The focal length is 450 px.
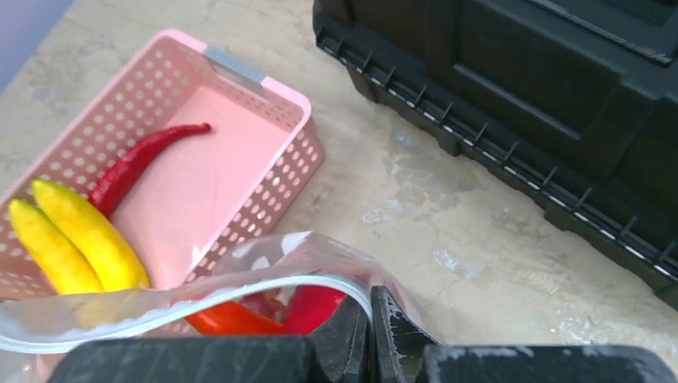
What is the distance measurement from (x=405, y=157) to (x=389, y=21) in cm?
15.9

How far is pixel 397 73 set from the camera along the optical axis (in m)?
0.34

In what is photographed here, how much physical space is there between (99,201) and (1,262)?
0.10 m

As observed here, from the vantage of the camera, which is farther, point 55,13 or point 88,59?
point 55,13

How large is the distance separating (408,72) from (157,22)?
0.42 metres

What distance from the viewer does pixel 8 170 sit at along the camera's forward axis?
0.57m

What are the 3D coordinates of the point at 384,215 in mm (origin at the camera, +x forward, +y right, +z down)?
(428, 44, 23)

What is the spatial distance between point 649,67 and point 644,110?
2.1 cm

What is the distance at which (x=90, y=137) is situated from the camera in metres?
0.47

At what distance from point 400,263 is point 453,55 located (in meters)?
0.20

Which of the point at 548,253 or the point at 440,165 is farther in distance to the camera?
the point at 440,165

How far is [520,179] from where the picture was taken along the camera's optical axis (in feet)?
0.98

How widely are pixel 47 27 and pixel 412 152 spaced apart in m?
0.57

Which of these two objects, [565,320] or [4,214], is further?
[4,214]

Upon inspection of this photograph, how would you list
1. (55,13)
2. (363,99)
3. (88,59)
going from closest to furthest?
(363,99) < (88,59) < (55,13)

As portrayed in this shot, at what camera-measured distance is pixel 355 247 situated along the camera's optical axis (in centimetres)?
42.2

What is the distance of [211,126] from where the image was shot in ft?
1.69

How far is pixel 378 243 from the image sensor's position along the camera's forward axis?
41.9 centimetres

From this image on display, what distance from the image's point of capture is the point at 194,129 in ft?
1.65

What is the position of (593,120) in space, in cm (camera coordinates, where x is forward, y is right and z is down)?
(23.4, 14.1, -3.9)

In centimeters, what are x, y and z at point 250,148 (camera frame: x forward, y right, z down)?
(49.0, -9.4, -4.7)

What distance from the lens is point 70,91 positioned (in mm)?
594

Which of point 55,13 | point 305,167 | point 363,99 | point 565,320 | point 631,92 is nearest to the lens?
point 631,92
